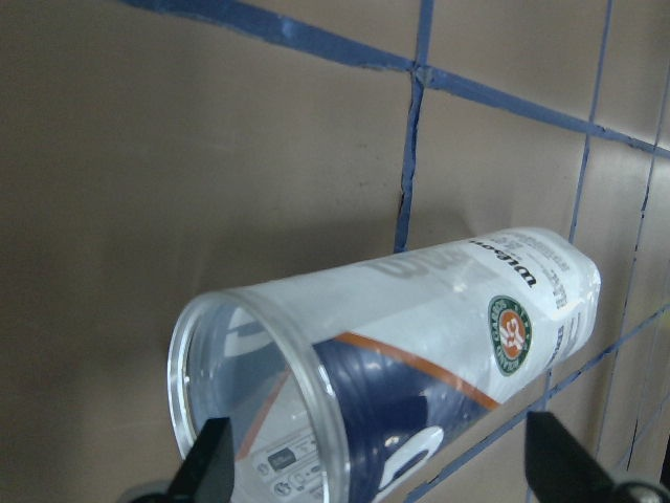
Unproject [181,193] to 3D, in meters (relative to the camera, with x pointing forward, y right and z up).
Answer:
(0.152, -0.049, 0.018)

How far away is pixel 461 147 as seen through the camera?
26.1 centimetres

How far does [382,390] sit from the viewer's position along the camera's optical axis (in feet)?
0.41

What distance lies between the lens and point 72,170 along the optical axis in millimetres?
128

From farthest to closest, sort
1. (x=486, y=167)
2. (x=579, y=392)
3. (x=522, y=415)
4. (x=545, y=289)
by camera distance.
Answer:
1. (x=579, y=392)
2. (x=522, y=415)
3. (x=486, y=167)
4. (x=545, y=289)

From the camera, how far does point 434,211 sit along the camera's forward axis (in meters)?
0.26

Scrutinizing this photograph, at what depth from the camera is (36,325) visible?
0.13m

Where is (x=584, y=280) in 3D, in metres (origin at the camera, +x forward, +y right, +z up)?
(0.227, 0.115, -0.014)

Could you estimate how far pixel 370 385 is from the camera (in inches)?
4.89

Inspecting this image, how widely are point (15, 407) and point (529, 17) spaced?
1.026 feet

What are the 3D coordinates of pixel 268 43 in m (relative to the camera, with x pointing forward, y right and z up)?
(0.164, -0.024, 0.070)

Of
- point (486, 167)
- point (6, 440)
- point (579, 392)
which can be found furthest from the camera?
point (579, 392)

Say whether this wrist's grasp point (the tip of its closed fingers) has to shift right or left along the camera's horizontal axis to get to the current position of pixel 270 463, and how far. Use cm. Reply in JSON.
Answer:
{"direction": "left", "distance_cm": 3.4}

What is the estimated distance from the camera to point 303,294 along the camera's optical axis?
5.27 inches

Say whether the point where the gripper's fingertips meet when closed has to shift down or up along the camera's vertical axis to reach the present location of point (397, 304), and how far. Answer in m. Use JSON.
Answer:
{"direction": "up", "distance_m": 0.042}

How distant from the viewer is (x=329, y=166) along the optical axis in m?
0.19

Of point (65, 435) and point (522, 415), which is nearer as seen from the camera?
point (65, 435)

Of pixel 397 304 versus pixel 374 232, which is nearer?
pixel 397 304

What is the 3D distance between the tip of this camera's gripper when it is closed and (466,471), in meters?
0.23

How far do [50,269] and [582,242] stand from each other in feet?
1.39

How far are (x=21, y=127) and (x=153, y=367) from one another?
0.261 feet

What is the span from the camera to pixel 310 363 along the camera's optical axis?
0.382 feet

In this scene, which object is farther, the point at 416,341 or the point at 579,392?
the point at 579,392

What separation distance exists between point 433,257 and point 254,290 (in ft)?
0.25

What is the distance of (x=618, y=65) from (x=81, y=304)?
0.45 meters

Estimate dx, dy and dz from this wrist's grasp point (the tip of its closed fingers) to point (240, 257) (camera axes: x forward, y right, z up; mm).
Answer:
(12, -47, 56)
